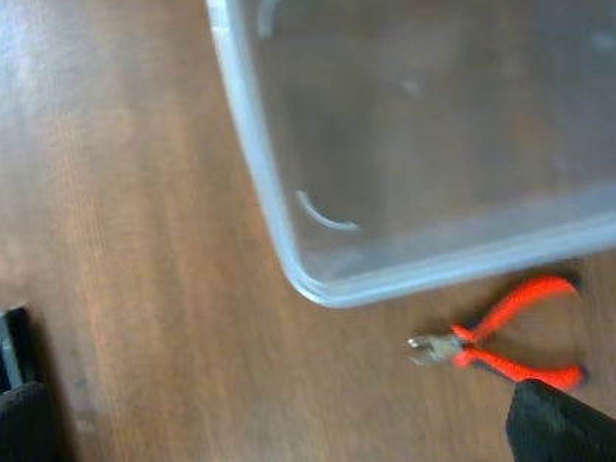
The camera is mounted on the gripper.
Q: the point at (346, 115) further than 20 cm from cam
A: Yes.
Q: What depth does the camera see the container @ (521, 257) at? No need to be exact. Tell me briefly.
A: The container @ (521, 257) sits 30 cm from the camera.
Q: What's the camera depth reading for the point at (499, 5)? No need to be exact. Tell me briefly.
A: The point at (499, 5) appears at a camera distance of 29 cm.
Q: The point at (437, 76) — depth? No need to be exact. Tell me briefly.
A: The camera is separated from the point at (437, 76) by 29 cm.
